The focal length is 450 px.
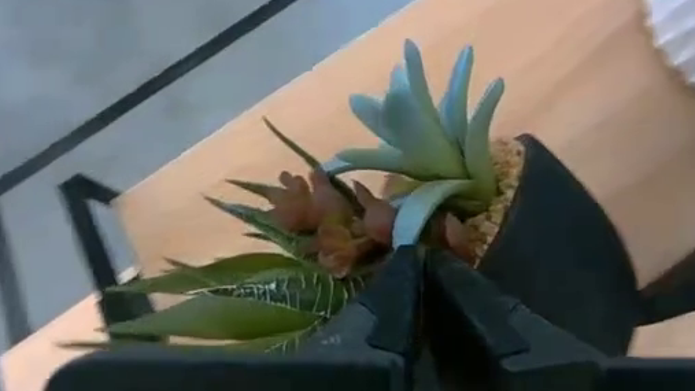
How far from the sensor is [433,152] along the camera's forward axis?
133 millimetres

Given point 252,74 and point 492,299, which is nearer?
point 492,299

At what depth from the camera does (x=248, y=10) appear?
1.496m

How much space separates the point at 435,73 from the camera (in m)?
0.257

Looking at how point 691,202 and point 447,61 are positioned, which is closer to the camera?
point 691,202

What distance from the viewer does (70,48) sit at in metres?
1.652

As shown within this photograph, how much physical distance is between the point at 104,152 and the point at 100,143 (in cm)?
4.1

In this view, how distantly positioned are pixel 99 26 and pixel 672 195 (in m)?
1.882

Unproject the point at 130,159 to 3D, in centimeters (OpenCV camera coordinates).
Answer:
(-68.0, -11.3, 145.1)

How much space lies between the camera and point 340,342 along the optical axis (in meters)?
0.062

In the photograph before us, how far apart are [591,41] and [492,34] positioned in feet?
0.180

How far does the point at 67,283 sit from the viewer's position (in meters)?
1.384

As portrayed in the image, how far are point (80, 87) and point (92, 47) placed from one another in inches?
6.15

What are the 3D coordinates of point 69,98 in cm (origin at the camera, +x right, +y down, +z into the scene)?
(-95.2, -33.5, 158.8)

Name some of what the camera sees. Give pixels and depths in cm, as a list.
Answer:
- black-potted green succulent (411, 165): 13.7 cm

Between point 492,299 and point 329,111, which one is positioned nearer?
point 492,299

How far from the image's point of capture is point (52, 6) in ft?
5.722

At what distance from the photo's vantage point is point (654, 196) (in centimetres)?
20.9
